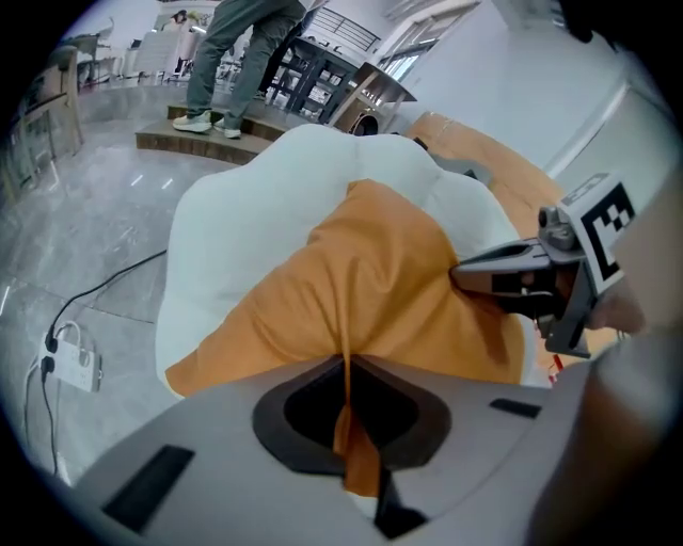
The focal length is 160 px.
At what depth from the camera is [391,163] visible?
1.047 feet

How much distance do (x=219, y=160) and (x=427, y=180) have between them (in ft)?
3.442

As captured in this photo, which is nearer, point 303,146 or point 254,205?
point 254,205

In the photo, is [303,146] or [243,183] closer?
[243,183]

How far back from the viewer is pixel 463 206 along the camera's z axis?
13.81 inches

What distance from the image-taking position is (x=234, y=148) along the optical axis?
2.138 feet

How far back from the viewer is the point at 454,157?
0.850 metres

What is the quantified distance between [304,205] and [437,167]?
0.381 metres

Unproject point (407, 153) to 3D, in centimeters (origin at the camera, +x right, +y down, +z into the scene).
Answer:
(15.2, -28.8, 32.3)

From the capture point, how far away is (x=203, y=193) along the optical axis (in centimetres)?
17.1

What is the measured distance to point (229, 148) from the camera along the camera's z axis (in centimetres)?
64.3

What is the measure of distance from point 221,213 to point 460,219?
0.504 meters

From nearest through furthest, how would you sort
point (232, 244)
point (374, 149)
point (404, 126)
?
point (232, 244), point (374, 149), point (404, 126)

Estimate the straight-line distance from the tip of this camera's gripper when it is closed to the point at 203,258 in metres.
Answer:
0.220

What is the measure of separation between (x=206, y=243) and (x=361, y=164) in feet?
1.041

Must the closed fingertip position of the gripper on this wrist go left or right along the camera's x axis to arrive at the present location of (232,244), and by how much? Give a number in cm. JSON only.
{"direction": "left", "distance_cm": 15.7}

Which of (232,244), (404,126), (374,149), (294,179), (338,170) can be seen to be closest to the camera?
(232,244)

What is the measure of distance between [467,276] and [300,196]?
0.812ft

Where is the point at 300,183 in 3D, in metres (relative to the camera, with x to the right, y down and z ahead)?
(-0.070, -0.142, 0.236)

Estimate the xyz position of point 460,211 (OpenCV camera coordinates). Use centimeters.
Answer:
(30.4, -15.8, 35.3)

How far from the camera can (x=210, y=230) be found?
0.176 m

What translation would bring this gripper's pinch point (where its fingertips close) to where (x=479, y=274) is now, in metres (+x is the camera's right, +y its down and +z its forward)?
(0.123, -0.051, 0.019)

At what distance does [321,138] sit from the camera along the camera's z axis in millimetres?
255

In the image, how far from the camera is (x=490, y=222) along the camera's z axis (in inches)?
13.53

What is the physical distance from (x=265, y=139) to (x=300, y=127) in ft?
3.353

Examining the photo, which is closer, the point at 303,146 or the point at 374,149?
the point at 303,146
